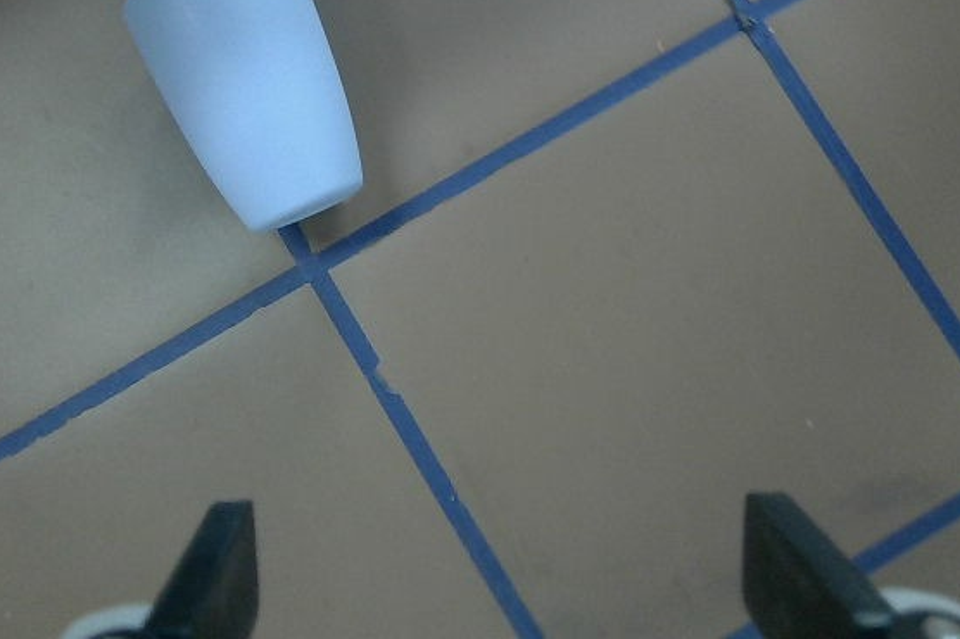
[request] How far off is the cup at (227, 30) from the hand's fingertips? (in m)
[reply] 0.226
